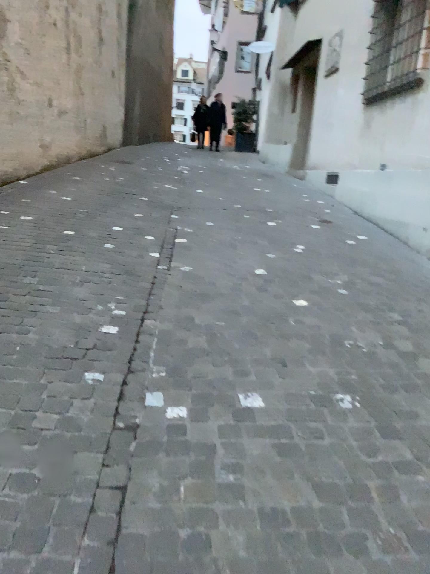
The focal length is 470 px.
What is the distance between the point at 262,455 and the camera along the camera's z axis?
5.89 feet

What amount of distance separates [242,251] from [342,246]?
42.6 inches

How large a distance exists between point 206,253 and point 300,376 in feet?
6.74

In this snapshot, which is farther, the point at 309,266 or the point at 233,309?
the point at 309,266

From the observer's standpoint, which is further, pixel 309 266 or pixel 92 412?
pixel 309 266

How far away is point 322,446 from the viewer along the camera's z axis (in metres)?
1.87

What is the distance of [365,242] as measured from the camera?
4.93 meters

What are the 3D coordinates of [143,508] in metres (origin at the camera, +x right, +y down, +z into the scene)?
(-0.23, 0.74, 1.53)

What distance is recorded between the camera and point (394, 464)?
1.79m

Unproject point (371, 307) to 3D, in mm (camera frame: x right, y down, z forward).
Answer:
(1086, 182, 3264)

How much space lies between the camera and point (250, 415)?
203cm

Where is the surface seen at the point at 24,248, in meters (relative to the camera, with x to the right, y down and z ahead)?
(-1.53, -0.26, 3.82)

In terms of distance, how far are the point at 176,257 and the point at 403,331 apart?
1.93 m

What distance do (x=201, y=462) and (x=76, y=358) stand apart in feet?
3.05

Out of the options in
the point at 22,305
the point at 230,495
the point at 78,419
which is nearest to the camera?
the point at 230,495

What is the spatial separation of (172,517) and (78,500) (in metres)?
0.31

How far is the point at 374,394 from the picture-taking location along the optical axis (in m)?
2.23

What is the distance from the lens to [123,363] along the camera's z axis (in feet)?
7.81

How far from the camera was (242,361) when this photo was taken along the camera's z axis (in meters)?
2.47

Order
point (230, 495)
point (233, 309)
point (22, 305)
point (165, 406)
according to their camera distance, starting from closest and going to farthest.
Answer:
point (230, 495) < point (165, 406) < point (22, 305) < point (233, 309)

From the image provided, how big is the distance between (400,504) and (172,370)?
117 cm

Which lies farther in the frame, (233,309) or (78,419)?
(233,309)

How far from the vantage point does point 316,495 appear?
1.62 metres
